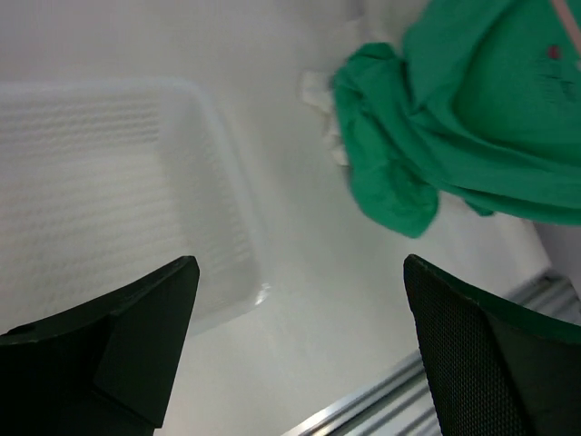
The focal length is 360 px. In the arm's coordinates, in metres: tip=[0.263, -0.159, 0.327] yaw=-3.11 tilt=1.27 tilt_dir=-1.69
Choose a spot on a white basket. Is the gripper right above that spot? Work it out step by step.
White basket: pixel (122, 181)
Where the gripper would land: (204, 312)
Error right in the picture ≈ -0.095 m
Error up in the picture ≈ 0.156 m
Picture right, in the arm's axes = (cos(yaw), sin(yaw)) = (cos(-3.11), sin(-3.11)) = (-1.000, -0.032)
Picture up, in the arm's axes = (-sin(yaw), cos(yaw)) = (0.032, -1.000)
Move = error right × picture right + error up × picture up = -0.095 × (-1.000, -0.032) + 0.156 × (0.032, -1.000) = (0.100, -0.153) m
Goal = tip + move = (0.263, -0.159) + (0.100, -0.153) = (0.363, -0.312) m
Length of the move = √(0.100² + (-0.153)²) = 0.183 m
Lined up (within 0.02 m)? 0.183 ≥ 0.02, so no
